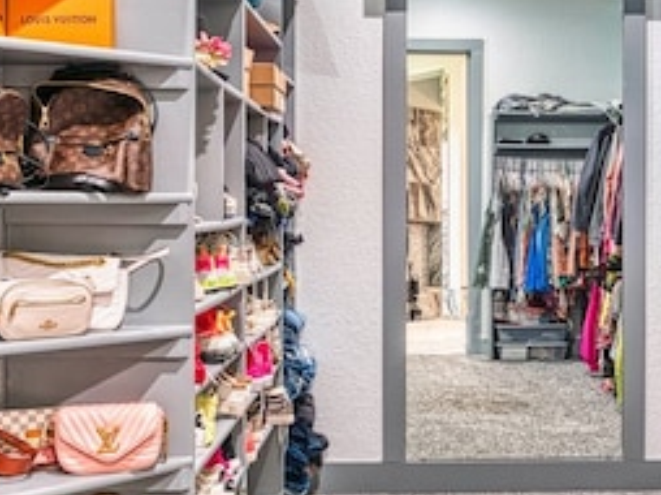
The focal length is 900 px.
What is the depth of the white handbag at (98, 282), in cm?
180.1
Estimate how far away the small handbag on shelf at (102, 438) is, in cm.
178.5
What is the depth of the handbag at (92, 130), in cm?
176.2
